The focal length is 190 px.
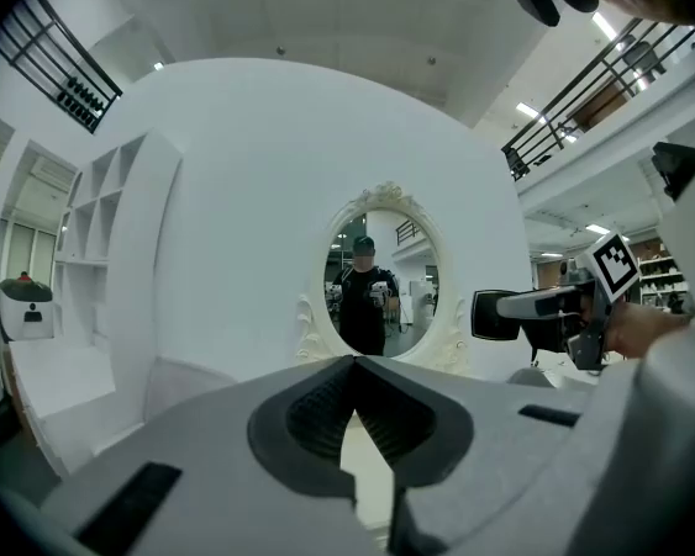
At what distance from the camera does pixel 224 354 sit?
65.6cm

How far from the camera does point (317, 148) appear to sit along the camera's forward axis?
73.1 centimetres

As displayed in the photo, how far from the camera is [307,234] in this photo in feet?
2.31

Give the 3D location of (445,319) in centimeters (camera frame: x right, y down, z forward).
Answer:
(37.3, 16.5, 66.2)

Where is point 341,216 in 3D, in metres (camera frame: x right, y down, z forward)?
(-0.022, -0.220, 0.640)

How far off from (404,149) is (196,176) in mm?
1032

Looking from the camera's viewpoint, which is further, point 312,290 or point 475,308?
point 312,290

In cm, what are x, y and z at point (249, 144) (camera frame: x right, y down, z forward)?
(-48.2, -64.7, 72.5)

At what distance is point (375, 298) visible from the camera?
68.0 centimetres

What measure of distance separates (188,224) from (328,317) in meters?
0.77

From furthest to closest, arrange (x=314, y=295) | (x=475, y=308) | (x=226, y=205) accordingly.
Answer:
(x=226, y=205), (x=314, y=295), (x=475, y=308)

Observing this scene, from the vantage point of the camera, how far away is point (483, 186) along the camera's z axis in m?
0.76

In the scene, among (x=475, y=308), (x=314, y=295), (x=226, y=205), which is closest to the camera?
(x=475, y=308)

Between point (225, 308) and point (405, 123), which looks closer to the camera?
point (225, 308)

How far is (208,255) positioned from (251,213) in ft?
0.85

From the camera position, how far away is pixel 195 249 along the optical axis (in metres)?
0.68

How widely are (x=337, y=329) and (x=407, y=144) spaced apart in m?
0.90

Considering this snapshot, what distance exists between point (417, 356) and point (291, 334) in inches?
18.71

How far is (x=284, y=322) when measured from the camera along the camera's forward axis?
0.68 meters

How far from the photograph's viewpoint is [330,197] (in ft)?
2.35

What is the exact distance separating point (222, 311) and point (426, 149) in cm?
118.1

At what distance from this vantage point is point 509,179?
31.28 inches
